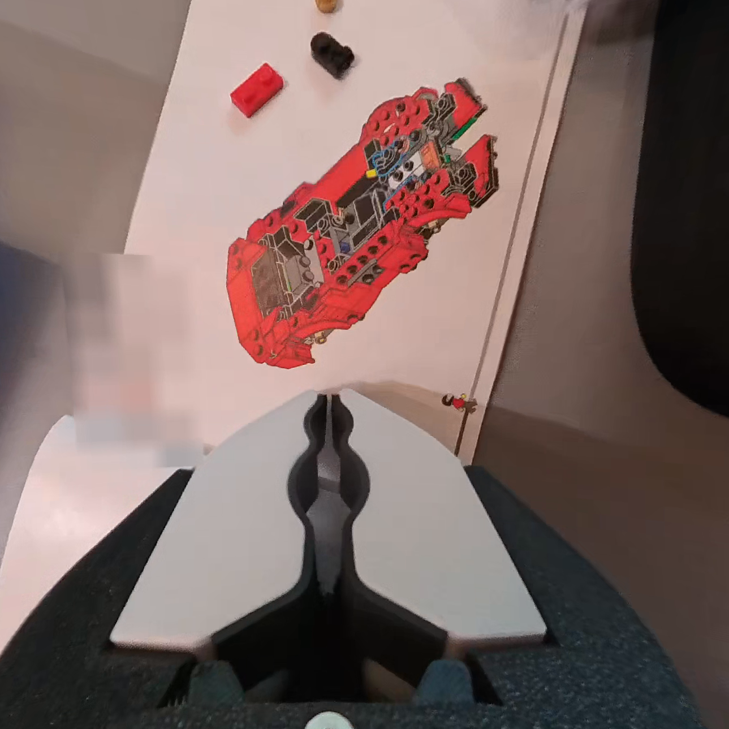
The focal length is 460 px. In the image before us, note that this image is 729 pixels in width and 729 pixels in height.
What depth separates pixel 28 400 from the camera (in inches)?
5.56

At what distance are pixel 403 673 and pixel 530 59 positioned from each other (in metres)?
0.185

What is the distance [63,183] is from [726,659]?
0.265 metres

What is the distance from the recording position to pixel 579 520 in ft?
0.482

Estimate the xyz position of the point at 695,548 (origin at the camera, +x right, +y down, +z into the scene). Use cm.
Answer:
(10.6, 6.2, 14.8)

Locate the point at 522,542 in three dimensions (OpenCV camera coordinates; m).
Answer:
(0.027, 0.032, 0.077)

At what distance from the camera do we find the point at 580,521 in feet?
0.481

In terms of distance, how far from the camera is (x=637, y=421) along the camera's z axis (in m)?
0.153

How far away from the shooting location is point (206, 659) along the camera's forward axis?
5.6cm

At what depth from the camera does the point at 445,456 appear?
98 mm

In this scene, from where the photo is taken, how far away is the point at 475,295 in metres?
0.156

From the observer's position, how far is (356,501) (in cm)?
9.7

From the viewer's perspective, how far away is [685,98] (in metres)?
0.153

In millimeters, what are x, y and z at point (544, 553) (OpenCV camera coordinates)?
(30, 33, 74)
